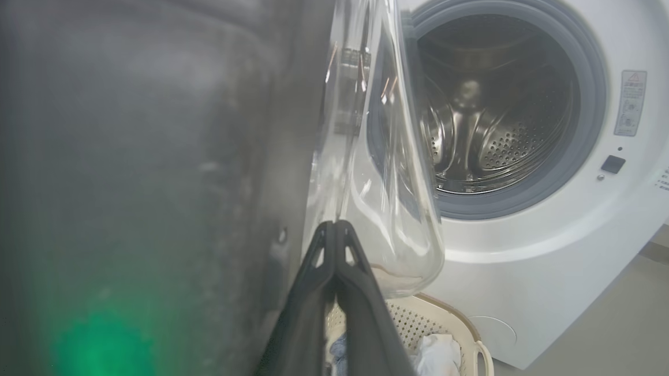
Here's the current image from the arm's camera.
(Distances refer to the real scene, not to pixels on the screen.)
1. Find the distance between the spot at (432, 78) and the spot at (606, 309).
83 centimeters
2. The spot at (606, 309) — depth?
73 centimeters
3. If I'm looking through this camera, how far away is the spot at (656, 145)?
32 centimeters
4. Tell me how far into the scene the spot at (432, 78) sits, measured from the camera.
43 centimeters
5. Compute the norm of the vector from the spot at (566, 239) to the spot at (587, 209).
5 centimeters
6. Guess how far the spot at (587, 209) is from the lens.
39 centimeters
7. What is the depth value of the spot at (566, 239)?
41 centimeters
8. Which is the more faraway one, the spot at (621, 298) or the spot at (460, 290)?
the spot at (621, 298)
